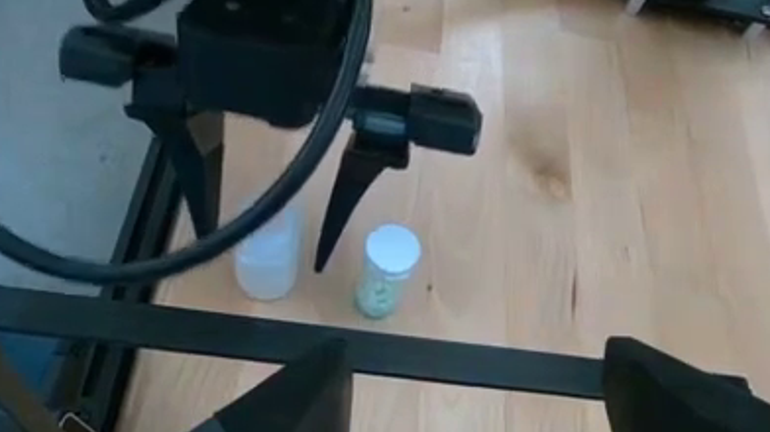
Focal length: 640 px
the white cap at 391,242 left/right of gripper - left
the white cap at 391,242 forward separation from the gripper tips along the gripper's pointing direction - 7.7 inches
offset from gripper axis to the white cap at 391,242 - 0.7 inches left; 1.6 inches down
